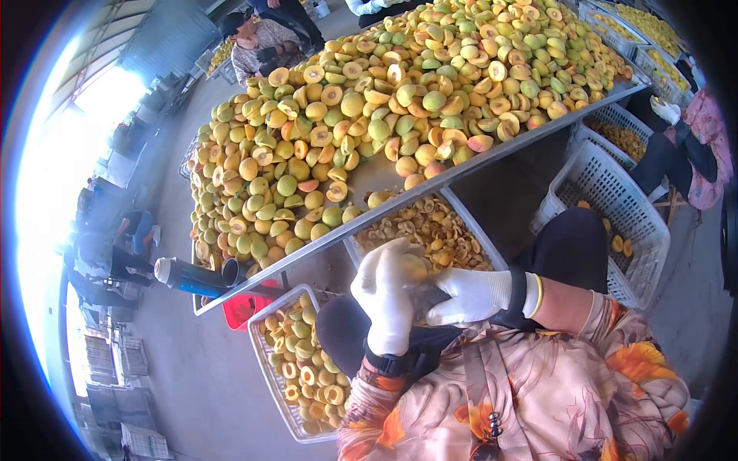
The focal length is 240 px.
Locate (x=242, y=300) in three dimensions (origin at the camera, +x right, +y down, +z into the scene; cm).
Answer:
(-66.5, 30.2, 97.7)

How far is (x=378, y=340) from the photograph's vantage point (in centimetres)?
30.2

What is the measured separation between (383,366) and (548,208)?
654 millimetres

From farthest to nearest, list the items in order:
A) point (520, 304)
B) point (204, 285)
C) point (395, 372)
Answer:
point (204, 285) → point (395, 372) → point (520, 304)

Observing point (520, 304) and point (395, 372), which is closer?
point (520, 304)

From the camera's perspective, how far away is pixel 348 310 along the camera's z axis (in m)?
0.373

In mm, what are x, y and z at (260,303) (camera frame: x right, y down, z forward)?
(-478, 260, 837)

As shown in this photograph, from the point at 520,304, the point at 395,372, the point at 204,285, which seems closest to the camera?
the point at 520,304

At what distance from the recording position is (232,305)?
925mm

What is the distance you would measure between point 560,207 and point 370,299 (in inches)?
23.91

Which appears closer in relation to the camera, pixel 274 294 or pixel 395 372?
pixel 395 372

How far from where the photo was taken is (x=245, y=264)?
2.227ft

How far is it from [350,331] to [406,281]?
15.6 cm

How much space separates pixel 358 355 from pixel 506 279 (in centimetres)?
26.1

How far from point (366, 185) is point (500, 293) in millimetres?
500

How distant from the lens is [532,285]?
24.8 centimetres

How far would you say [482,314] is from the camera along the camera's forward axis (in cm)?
26.1

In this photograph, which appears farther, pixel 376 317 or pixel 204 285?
pixel 204 285

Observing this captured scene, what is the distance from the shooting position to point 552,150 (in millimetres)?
774

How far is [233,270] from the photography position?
2.101 feet

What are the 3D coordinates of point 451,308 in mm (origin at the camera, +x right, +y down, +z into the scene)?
(87, 86, 270)

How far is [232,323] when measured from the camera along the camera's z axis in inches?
34.13

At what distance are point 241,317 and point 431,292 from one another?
99.5cm
